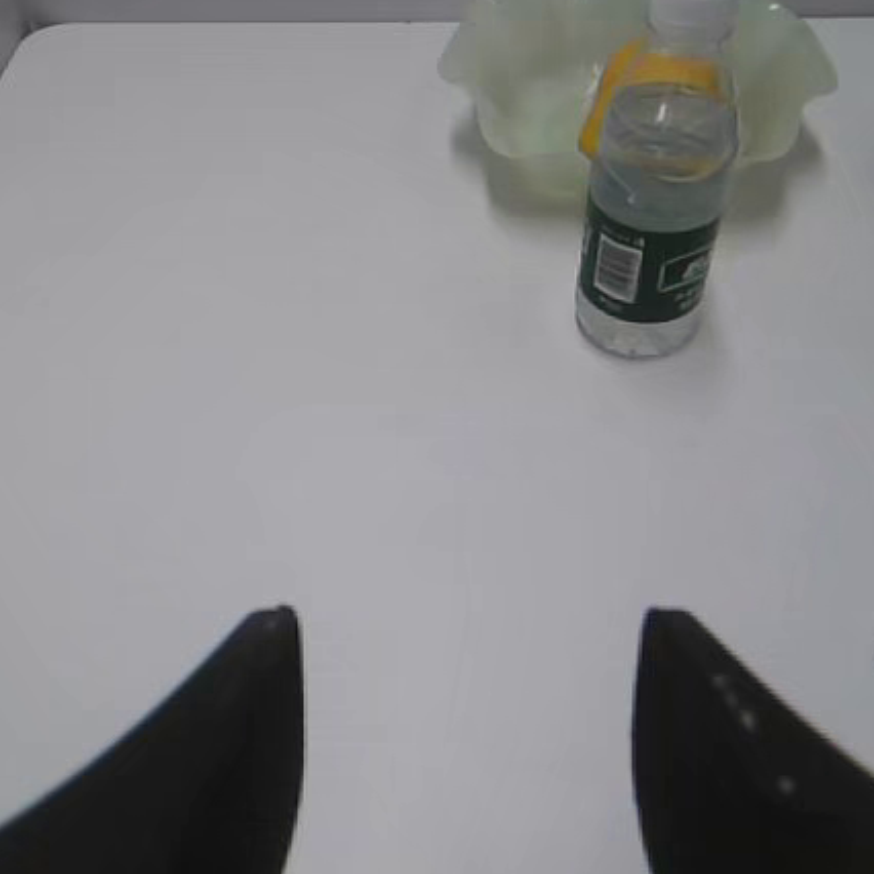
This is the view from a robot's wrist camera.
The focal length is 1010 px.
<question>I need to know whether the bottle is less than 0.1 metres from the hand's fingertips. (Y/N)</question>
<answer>N</answer>
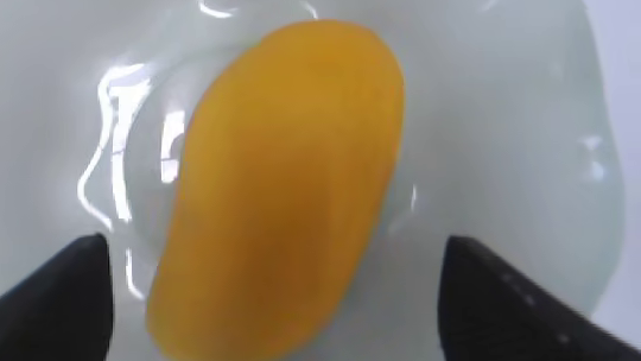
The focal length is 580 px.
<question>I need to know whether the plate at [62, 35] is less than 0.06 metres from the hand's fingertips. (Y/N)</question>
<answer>N</answer>
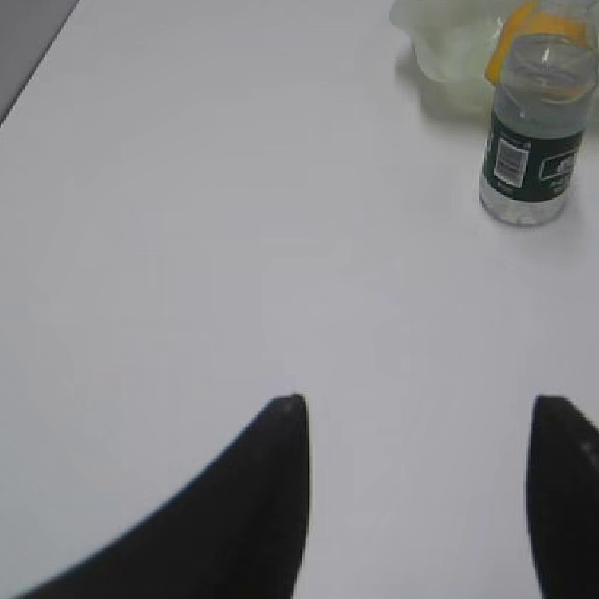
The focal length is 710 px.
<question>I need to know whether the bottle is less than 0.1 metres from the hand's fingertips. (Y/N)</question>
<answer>N</answer>
